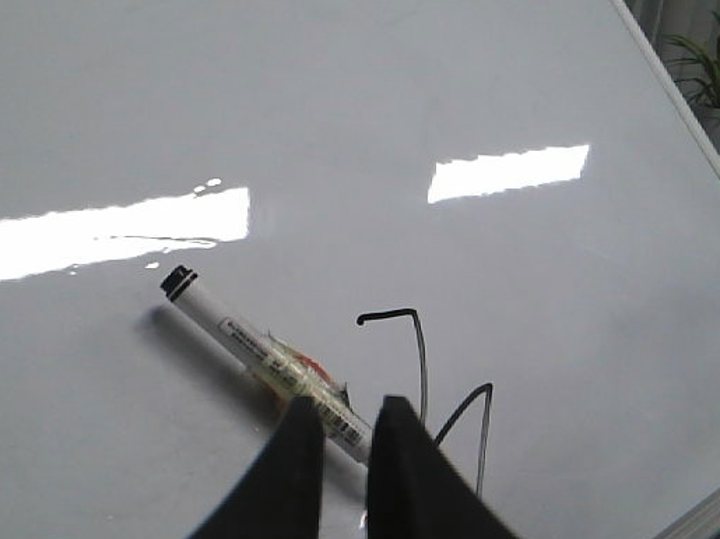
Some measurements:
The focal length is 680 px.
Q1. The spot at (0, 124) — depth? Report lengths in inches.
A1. 11.9

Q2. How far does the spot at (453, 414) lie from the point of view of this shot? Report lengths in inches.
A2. 14.1

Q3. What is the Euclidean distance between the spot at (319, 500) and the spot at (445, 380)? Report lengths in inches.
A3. 10.4

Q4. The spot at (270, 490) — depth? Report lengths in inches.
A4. 3.6

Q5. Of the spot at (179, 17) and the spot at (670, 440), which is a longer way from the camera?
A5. spot at (670, 440)

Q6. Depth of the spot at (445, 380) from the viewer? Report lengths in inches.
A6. 14.3

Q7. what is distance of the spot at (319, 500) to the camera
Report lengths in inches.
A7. 4.2

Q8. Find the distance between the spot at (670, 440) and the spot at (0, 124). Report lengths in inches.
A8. 16.1

